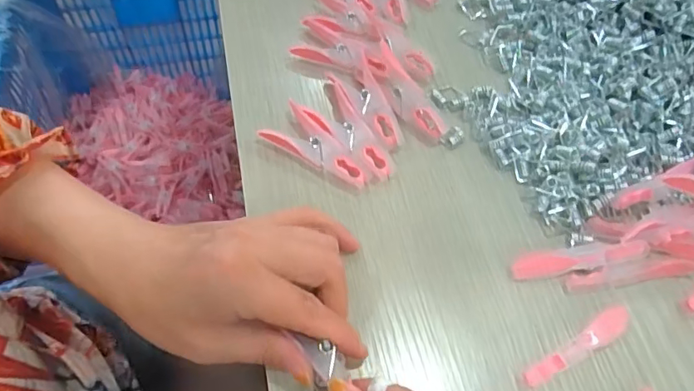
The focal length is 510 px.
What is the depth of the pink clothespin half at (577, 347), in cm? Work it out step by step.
Endpoints: (527, 387), (627, 312)
Physical size ≈ 6.8 cm
Apparent size = sqrt((627 - 527)^2 + (387 - 312)^2) = 125 px
Distance = focal length * physical size / apparent size = 510 * 6.8 / 125 = 27.7 cm
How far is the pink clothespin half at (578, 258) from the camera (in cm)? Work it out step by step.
Endpoints: (510, 269), (646, 250)
Physical size ≈ 8.1 cm
Apparent size = sqrt((646 - 510)^2 + (269 - 250)^2) = 137 px
Distance = focal length * physical size / apparent size = 510 * 8.1 / 137 = 30.2 cm
